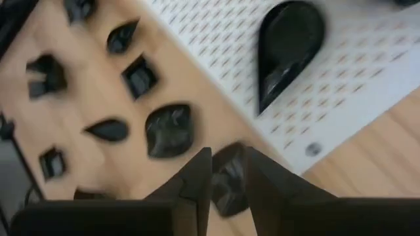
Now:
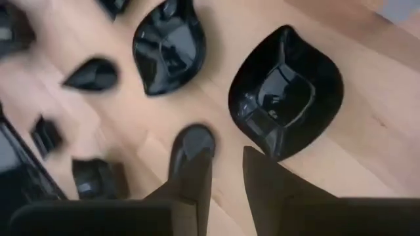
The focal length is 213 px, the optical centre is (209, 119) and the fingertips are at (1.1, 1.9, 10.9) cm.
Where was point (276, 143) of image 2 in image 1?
[227, 202]
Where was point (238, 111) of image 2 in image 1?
[211, 178]
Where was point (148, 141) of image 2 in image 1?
[141, 186]
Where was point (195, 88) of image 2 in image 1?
[183, 157]
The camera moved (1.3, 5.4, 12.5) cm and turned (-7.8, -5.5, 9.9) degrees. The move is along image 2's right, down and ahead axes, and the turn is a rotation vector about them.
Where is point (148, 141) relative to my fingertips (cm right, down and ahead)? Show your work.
Match in image 1: (141, 186)
Lens distortion: small
With the camera's turn undone = (141, 186) rotated by (7.8, 5.5, -9.9) degrees = (174, 162)
Disparity in x = 174 − 148 = 26 px
Pixels from centre = 174 − 209 = -35 px
Depth = (focal length × move right − pixels from centre × move ahead) ÷ disparity = (213 × 1.3 − (-35) × 12.5) ÷ 26 = (276.9 − (-437.5)) ÷ 26 = 714.4 ÷ 26 = 27.5 cm
Right of the camera = (x − centre x) × depth ÷ focal length = (148 − 209) × 27.5 ÷ 213 = -7.9 cm
Down from the camera = (y − centre y) × depth ÷ focal length = (141 − 119) × 27.5 ÷ 213 = 2.8 cm
Offset = (right, down, depth) − fingertips = (-7.9, 2.8, 27.5) − (1.1, 1.9, 10.9) = (-9.0, 0.9, 16.6) cm
Between the fingers? no
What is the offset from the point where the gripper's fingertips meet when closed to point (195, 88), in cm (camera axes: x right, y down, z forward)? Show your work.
Match in image 1: (183, 157)
Lens distortion: small
With the camera's turn undone = (183, 157) rotated by (7.8, 5.5, -9.9) degrees = (208, 130)
Disparity in y = 130 − 88 = 42 px
Pixels from centre = 130 − 119 = 11 px
Depth = (focal length × move down − pixels from centre × move ahead) ÷ disparity = (213 × 5.4 − 11 × 12.5) ÷ 42 = (1150.2 − 137.5) ÷ 42 = 1012.7 ÷ 42 = 24.1 cm
Right of the camera = (x − centre x) × depth ÷ focal length = (195 − 209) × 24.1 ÷ 213 = -1.6 cm
Down from the camera = (y − centre y) × depth ÷ focal length = (88 − 119) × 24.1 ÷ 213 = -3.5 cm
Offset = (right, down, depth) − fingertips = (-1.6, -3.5, 24.1) − (1.1, 1.9, 10.9) = (-2.7, -5.4, 13.2) cm
Between the fingers? no
